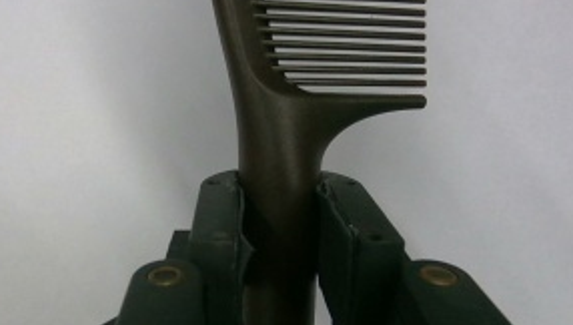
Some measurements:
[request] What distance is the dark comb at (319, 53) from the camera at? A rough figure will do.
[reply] approximately 0.08 meters
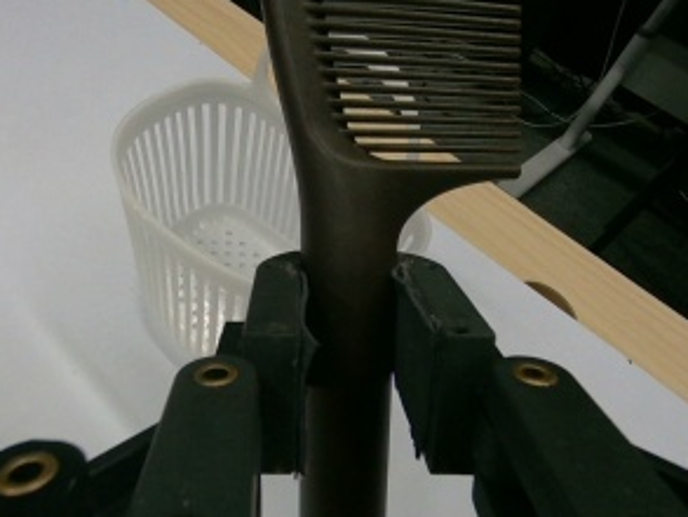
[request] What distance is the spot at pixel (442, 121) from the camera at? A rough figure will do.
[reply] approximately 0.08 meters
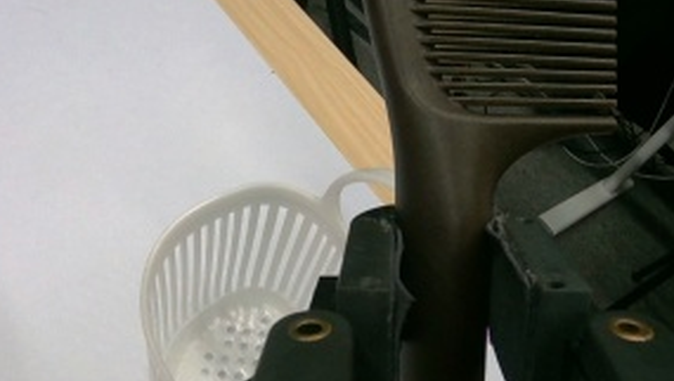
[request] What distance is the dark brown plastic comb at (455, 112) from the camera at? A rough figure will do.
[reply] approximately 0.08 meters
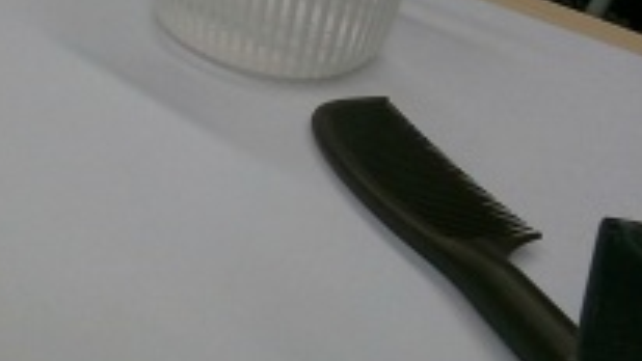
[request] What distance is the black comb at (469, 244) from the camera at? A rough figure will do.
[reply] approximately 0.25 meters
